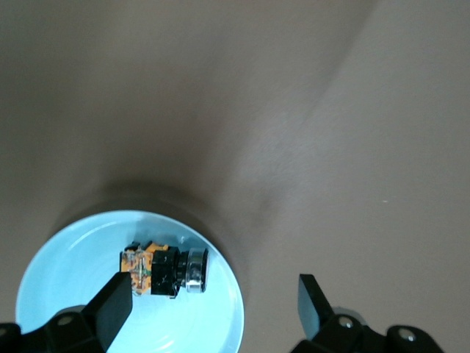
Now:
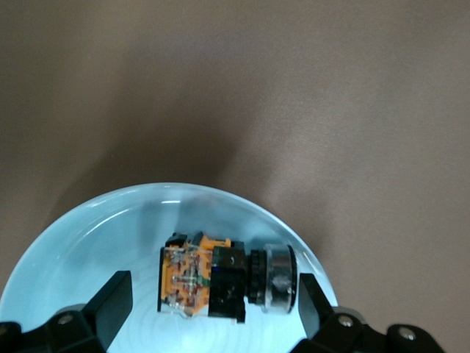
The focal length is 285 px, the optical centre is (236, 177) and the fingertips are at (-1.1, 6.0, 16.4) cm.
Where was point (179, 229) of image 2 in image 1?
[136, 239]
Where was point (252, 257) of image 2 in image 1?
[179, 256]
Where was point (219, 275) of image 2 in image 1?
[156, 268]
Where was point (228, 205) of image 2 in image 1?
[169, 223]
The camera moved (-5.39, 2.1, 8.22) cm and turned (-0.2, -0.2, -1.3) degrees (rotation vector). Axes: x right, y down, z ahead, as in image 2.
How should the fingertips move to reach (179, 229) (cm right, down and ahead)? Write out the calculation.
Match in image 1: (136, 239)
Lens distortion: small
Corrected for the turn = (136, 239) rotated by (0.2, 0.2, 1.3) degrees = (136, 236)
Shift in x = 136 − 179 = -43 px
Pixels from centre = 136 − 236 = -100 px
Depth = (focal length × move right − pixels from centre × move ahead) ÷ shift = (285 × (-5.39) − (-100) × 8.22) ÷ (-43) = (-1536.15 − (-822)) ÷ (-43) = -714.15 ÷ (-43) = 16.6 cm
Right of the camera = (x − centre x) × depth ÷ focal length = (179 − 236) × 16.6 ÷ 285 = -3.3 cm
Down from the camera = (y − centre y) × depth ÷ focal length = (229 − 177) × 16.6 ÷ 285 = 3.0 cm
From the fingertips = (right, down, depth) − fingertips = (-3.3, 3.0, 16.6) − (-1.1, 6.0, 16.4) = (-2.2, -3.0, 0.2) cm
Is that point where the fingertips would close? no
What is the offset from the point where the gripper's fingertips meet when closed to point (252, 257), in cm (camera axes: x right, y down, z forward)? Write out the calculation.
Match in image 1: (179, 256)
Lens distortion: small
Corrected for the turn = (179, 256) rotated by (0.2, 0.2, 1.3) degrees = (178, 254)
Shift in x = 178 − 252 = -74 px
Pixels from centre = 178 − 236 = -58 px
Depth = (focal length × move right − pixels from centre × move ahead) ÷ shift = (285 × (-5.39) − (-58) × 8.22) ÷ (-74) = (-1536.15 − (-476.76)) ÷ (-74) = -1059.39 ÷ (-74) = 14.3 cm
Right of the camera = (x − centre x) × depth ÷ focal length = (252 − 236) × 14.3 ÷ 285 = 0.8 cm
Down from the camera = (y − centre y) × depth ÷ focal length = (257 − 177) × 14.3 ÷ 285 = 4.0 cm
From the fingertips = (right, down, depth) − fingertips = (0.8, 4.0, 14.3) − (-1.1, 6.0, 16.4) = (1.9, -2.0, -2.1) cm
Is that point where the fingertips would close? no
